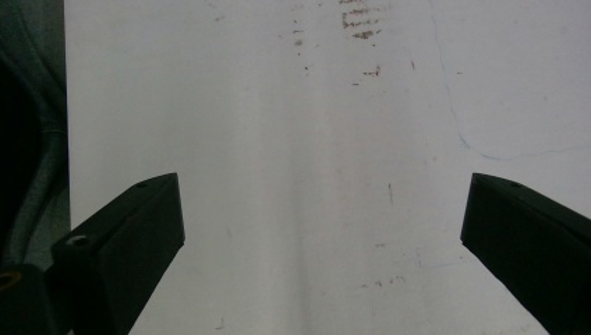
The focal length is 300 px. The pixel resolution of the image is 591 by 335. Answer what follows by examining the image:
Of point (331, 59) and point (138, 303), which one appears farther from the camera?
point (331, 59)

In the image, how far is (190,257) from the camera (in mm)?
216

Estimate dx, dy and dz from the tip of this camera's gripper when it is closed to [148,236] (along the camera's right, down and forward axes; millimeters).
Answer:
(-46, 9, -35)

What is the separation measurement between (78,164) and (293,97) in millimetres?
168

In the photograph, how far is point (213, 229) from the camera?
22.0 centimetres

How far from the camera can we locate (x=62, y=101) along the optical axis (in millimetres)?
351

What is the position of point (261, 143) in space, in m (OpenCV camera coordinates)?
(-0.025, -0.019, 0.230)

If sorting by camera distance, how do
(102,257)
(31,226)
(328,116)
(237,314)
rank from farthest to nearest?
(31,226)
(328,116)
(237,314)
(102,257)

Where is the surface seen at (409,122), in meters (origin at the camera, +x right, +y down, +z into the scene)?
(0.091, -0.036, 0.238)

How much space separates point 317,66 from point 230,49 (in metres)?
0.070

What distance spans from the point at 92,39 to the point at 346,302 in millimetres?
279

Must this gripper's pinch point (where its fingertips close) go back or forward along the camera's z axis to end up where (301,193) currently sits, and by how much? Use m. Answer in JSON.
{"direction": "forward", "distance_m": 0.114}

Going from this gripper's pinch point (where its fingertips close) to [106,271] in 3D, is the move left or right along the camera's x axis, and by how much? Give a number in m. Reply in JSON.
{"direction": "left", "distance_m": 0.047}

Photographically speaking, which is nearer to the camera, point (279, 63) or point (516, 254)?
point (516, 254)

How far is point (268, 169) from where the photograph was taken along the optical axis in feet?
0.747

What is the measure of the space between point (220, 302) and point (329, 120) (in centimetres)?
15.5

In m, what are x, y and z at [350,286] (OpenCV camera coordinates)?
(0.041, 0.086, 0.219)

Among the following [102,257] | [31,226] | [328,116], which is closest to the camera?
[102,257]

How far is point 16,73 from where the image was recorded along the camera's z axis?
1.065 feet

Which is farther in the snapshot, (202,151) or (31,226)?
(31,226)

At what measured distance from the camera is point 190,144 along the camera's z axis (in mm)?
228

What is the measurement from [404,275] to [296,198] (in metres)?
0.098

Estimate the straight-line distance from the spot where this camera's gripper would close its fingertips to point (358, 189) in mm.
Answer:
123

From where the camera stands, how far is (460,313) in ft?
0.721

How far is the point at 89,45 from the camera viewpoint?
235 mm

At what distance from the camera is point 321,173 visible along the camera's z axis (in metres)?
0.229

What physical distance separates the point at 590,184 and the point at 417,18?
191mm
